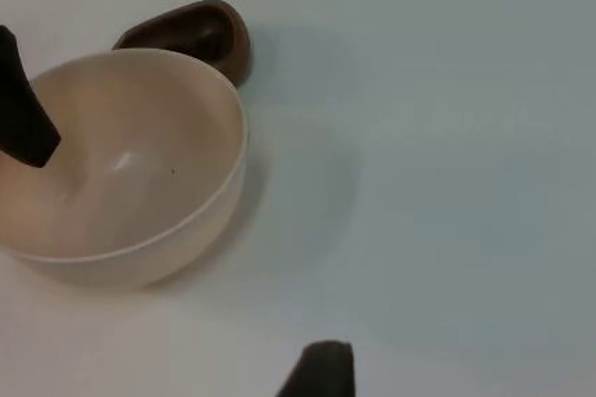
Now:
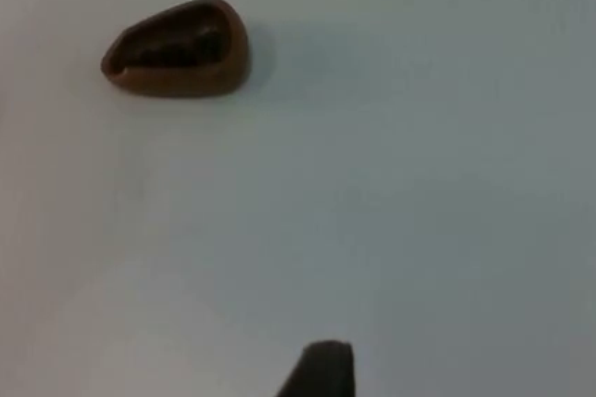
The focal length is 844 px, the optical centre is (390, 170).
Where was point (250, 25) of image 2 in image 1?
[252, 27]
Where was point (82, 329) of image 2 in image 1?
[81, 321]
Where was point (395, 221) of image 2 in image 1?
[396, 215]
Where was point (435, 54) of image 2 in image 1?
[436, 55]
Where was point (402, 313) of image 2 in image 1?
[403, 304]
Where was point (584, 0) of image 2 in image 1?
[583, 3]
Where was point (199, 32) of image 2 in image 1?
[201, 32]
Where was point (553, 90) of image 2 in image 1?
[554, 89]
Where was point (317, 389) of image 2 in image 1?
on the gripper
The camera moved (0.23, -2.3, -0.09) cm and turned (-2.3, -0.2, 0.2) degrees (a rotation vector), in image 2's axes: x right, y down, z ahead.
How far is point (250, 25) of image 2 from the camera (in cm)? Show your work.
Same point in image 1: (252, 27)
Lens distortion: small
Corrected for the turn = (252, 27) rotated by (2.3, 0.2, -0.2) degrees = (253, -8)
Shift in y = -8 - 25 = -33 px
Pixels from centre = -8 - 170 = -178 px
Depth = (focal length * move down - pixels from centre * move ahead) / shift = (844 * (-2.3) - (-178) * (-0.09)) / (-33) = (-1941.2 - 16.02) / (-33) = -1957.22 / (-33) = 59.3 cm
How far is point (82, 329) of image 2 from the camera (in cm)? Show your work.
Same point in image 1: (81, 321)
Lens distortion: small
Corrected for the turn = (81, 321) rotated by (2.3, 0.2, -0.2) degrees = (87, 287)
Shift in y = 287 - 329 = -42 px
Pixels from centre = 287 - 170 = 117 px
Depth = (focal length * move down - pixels from centre * move ahead) / shift = (844 * (-2.3) - 117 * (-0.09)) / (-42) = (-1941.2 - (-10.53)) / (-42) = -1930.67 / (-42) = 46.0 cm
